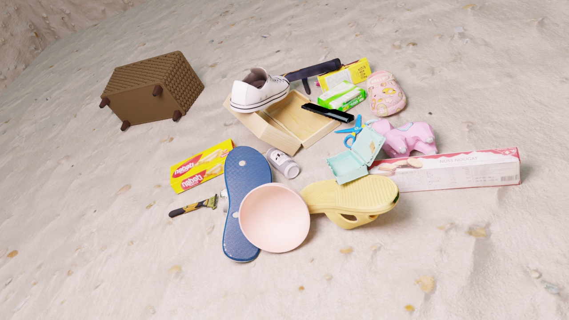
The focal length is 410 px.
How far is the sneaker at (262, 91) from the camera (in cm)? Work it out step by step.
Edge pixels: (230, 107), (286, 78)
Real size across the view: about 17.0 cm
Apparent size = sqrt((286 - 230)^2 + (107 - 78)^2) = 63 px
Distance = focal length * real size / apparent size = 410 * 17.0 / 63 = 110.6 cm
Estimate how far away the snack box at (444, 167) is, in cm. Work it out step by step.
Edge pixels: (369, 173), (520, 161)
Real size across the view: about 29.8 cm
Apparent size = sqrt((520 - 369)^2 + (173 - 161)^2) = 151 px
Distance = focal length * real size / apparent size = 410 * 29.8 / 151 = 80.9 cm
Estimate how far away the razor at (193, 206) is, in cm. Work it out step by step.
Edge pixels: (169, 217), (217, 199)
Real size across the view: about 13.3 cm
Apparent size = sqrt((217 - 169)^2 + (217 - 199)^2) = 51 px
Distance = focal length * real size / apparent size = 410 * 13.3 / 51 = 106.9 cm
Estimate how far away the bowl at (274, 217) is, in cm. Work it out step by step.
Edge pixels: (238, 217), (310, 217)
Real size across the view: about 15.2 cm
Apparent size = 310 - 238 = 72 px
Distance = focal length * real size / apparent size = 410 * 15.2 / 72 = 86.6 cm
